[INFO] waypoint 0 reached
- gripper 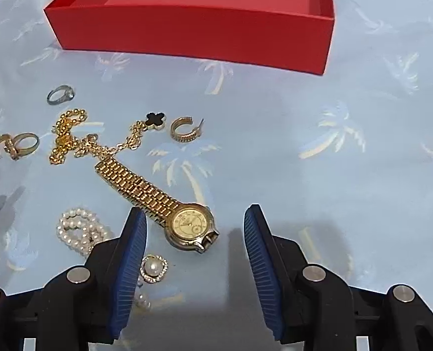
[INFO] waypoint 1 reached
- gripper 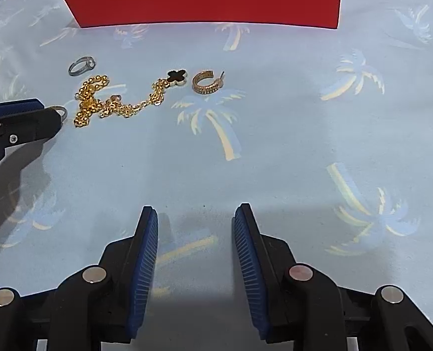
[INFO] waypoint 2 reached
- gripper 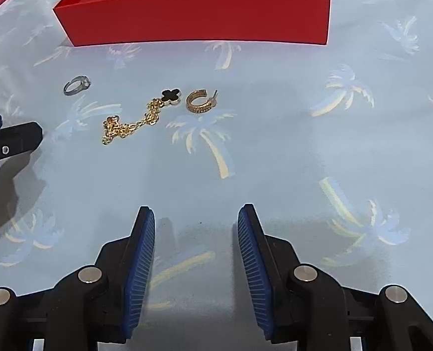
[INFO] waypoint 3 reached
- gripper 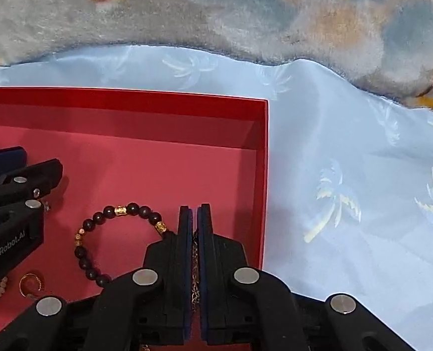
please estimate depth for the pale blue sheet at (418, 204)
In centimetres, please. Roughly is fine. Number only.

18

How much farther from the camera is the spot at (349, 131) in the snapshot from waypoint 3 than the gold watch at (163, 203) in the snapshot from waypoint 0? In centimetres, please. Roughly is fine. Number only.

6

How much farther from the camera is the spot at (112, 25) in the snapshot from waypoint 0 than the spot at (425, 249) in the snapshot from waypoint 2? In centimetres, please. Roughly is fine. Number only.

10

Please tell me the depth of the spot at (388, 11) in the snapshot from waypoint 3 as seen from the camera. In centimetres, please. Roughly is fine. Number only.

18

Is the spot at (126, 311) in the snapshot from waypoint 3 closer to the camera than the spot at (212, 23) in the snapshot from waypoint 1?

yes

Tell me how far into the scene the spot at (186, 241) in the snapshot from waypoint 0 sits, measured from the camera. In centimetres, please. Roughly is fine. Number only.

14

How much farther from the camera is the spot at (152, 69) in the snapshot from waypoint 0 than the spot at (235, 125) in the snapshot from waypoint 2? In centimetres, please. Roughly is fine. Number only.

5

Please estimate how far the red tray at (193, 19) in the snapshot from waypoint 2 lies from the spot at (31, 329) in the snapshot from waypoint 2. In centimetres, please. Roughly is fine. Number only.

23

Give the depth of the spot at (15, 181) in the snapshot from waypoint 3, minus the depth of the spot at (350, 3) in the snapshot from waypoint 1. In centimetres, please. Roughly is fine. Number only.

-10

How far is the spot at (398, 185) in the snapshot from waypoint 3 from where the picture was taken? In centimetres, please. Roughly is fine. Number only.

19

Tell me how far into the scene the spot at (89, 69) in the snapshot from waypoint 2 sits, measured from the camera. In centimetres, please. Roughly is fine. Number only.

23

